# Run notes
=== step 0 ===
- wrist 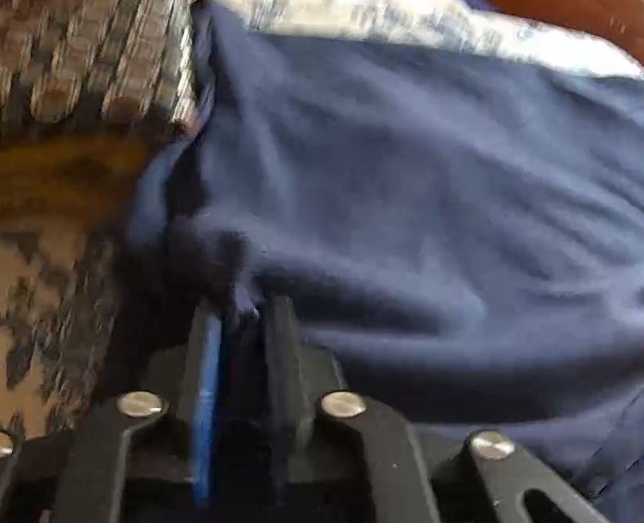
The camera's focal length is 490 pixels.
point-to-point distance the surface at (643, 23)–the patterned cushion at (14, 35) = 168 centimetres
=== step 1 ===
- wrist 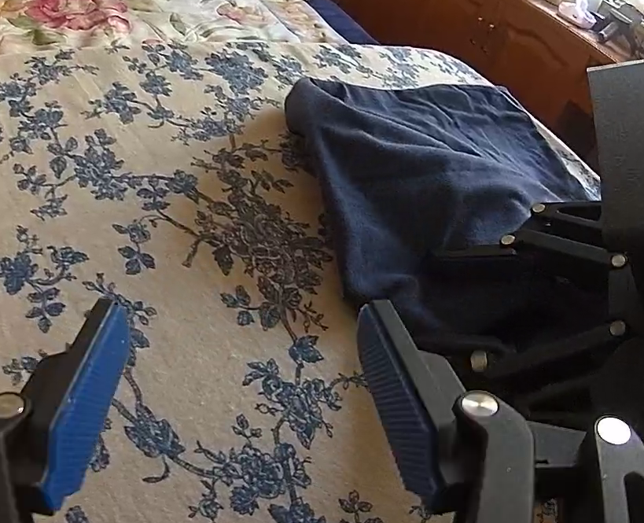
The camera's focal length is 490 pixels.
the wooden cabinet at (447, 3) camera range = 153 centimetres
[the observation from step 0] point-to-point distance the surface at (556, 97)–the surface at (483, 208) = 19 centimetres
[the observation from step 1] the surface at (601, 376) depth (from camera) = 17 centimetres
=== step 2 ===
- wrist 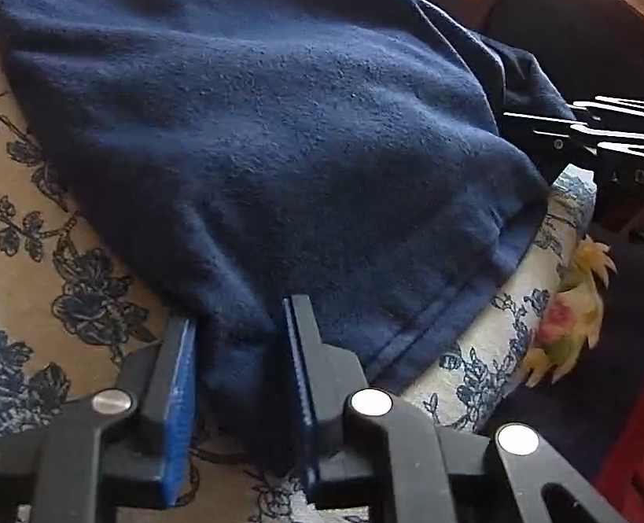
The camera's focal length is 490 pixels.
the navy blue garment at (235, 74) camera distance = 15 centimetres
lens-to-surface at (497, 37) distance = 72 centimetres
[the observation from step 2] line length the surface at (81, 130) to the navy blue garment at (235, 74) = 6 centimetres
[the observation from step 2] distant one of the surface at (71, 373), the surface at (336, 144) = the surface at (336, 144)
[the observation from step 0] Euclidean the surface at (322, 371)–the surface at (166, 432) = 3 centimetres
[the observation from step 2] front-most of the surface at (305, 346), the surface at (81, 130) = the surface at (305, 346)
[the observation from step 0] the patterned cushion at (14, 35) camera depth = 14 centimetres
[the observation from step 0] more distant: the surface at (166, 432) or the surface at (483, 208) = the surface at (483, 208)
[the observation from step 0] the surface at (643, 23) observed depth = 116 centimetres
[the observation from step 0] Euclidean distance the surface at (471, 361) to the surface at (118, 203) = 14 centimetres
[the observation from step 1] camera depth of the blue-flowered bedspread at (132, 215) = 24 centimetres
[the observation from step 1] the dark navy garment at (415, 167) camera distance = 29 centimetres
